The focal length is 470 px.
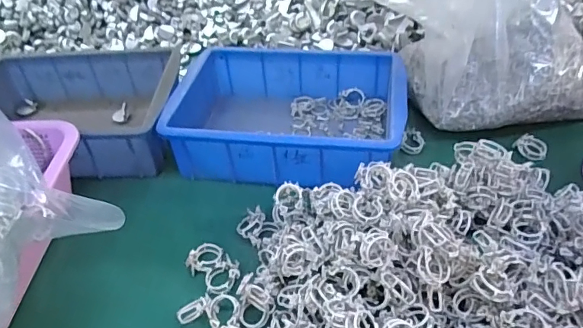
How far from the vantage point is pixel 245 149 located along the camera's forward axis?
0.468 metres

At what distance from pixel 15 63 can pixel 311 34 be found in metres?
0.391

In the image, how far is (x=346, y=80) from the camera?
1.865 ft

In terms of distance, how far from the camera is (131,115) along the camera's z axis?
1.986 feet

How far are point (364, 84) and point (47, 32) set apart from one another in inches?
19.44

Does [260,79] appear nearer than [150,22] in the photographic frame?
Yes

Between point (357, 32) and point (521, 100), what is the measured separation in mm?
246

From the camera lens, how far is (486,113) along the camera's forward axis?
493mm

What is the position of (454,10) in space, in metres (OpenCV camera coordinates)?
(0.177, -0.167, 0.506)

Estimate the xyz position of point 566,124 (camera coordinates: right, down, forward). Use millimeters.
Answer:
(317, -46, 536)

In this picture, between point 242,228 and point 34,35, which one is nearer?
point 242,228

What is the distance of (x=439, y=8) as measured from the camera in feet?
1.691

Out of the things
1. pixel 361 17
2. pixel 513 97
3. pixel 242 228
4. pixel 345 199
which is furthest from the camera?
pixel 361 17

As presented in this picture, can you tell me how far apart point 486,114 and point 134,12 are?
0.548m

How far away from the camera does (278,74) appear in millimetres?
586

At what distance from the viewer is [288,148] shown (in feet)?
1.502

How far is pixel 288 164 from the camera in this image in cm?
46.9

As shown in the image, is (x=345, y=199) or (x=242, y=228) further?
(x=242, y=228)

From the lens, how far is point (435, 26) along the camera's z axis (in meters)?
0.517

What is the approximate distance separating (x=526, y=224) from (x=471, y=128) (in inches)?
5.63

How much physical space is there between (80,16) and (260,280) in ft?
1.825

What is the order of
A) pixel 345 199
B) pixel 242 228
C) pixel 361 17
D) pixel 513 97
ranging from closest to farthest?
pixel 345 199, pixel 242 228, pixel 513 97, pixel 361 17

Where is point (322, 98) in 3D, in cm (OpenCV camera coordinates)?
(3.8, -8.2, 58.5)
